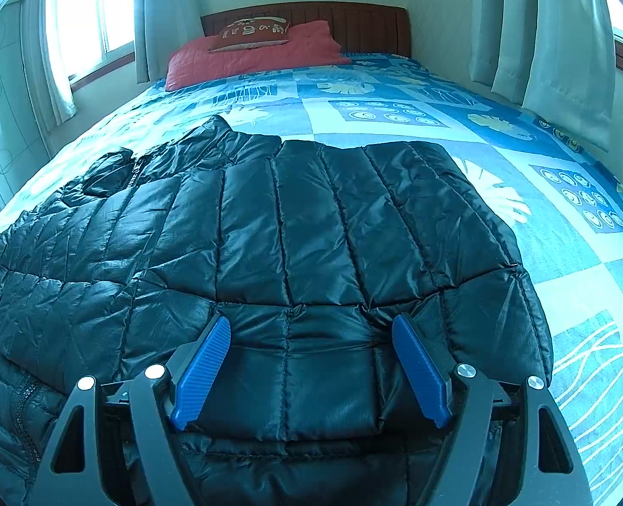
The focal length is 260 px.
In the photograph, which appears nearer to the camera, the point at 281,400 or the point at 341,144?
the point at 281,400

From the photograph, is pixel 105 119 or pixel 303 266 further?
pixel 105 119

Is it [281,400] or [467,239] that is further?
[467,239]

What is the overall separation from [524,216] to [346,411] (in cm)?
20.7

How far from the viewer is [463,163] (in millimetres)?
227

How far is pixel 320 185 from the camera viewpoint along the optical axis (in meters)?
0.171

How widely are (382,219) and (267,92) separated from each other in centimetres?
48.9

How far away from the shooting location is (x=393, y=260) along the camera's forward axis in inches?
4.98

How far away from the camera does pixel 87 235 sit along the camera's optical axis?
15.4cm

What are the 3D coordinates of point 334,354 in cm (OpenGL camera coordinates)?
(0.9, -4.2, -10.4)

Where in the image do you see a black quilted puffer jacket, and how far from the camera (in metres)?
(312, 232), 0.145 metres

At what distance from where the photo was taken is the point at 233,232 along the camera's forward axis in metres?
0.149

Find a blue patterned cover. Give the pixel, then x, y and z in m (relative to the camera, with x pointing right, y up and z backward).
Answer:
(526, 180), at (0.235, 0.078, -0.208)

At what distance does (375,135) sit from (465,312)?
0.763 feet

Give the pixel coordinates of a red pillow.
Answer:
(252, 57)

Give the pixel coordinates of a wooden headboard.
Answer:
(355, 22)

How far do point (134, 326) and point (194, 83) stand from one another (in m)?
1.081

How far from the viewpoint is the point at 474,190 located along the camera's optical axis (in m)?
0.145

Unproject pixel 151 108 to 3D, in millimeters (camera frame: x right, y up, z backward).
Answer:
(-484, 433, -594)

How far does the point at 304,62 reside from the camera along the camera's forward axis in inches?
32.64

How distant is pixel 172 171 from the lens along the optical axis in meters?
0.214
